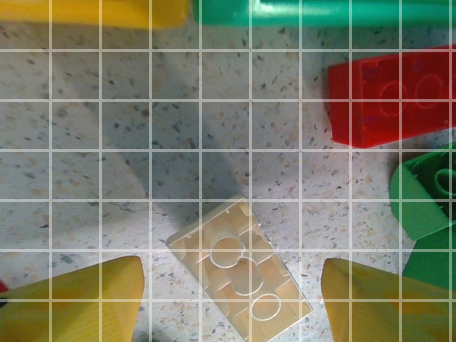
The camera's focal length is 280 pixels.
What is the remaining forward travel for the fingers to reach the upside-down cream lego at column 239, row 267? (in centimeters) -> ~1.0 centimetres
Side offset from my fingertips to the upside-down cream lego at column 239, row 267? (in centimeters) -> right 0.3 centimetres
